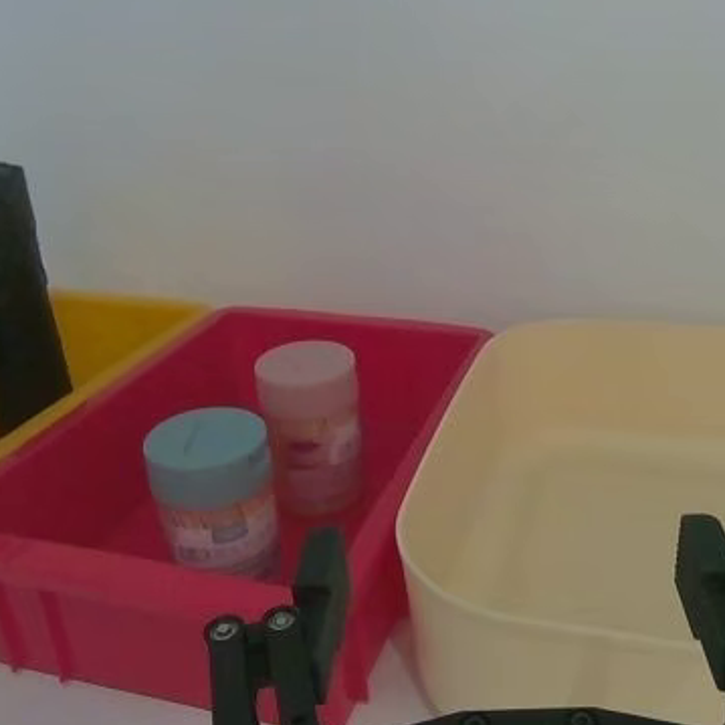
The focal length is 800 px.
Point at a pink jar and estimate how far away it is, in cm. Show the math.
Location: (305, 380)
Opposite edges: (301, 341), (324, 513)
Apparent size = √((324 - 301)² + (513 - 341)²) = 174 px
True size ≈ 8.7 cm
Distance = focal length × true size / apparent size = 800 × 8.7 / 174 = 40.0 cm
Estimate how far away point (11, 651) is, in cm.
31.3
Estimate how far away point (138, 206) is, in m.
0.554
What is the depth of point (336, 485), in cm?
39.6
